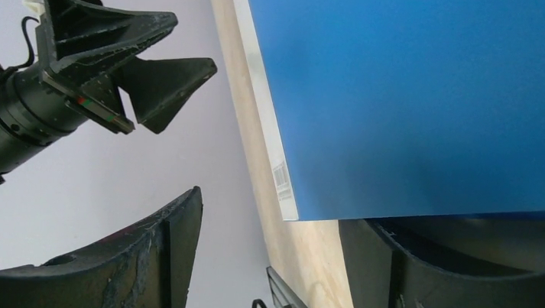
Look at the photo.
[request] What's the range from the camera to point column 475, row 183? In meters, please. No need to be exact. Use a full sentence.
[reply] Point column 475, row 183 has a depth from the camera of 0.07 m.
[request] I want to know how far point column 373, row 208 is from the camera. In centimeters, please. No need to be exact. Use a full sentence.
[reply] Looking through the camera, point column 373, row 208 is about 11 cm away.
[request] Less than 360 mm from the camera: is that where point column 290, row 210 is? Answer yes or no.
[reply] Yes
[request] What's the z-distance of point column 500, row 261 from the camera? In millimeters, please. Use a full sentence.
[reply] Relative to the camera, point column 500, row 261 sits at a depth of 77 mm.
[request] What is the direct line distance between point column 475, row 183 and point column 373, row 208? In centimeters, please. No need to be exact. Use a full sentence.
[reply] The 3D distance between point column 475, row 183 and point column 373, row 208 comes to 4 cm.
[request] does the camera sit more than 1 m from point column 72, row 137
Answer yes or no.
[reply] No
